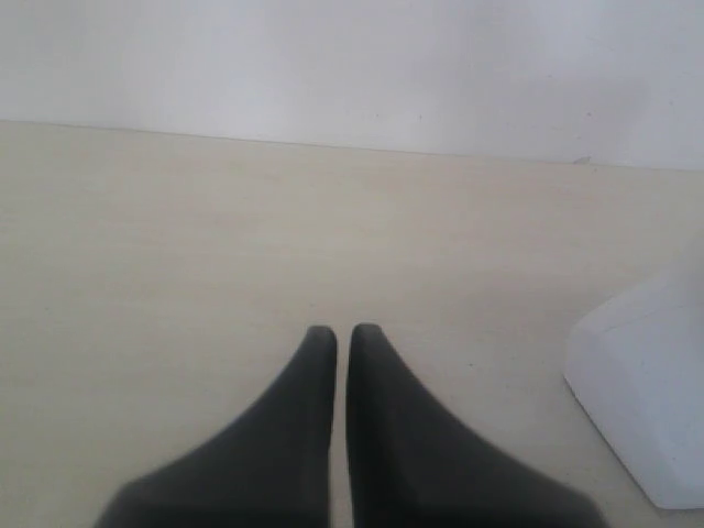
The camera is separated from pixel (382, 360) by 4 inches.
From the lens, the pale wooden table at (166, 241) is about 19 inches away.
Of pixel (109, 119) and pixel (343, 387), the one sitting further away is pixel (109, 119).
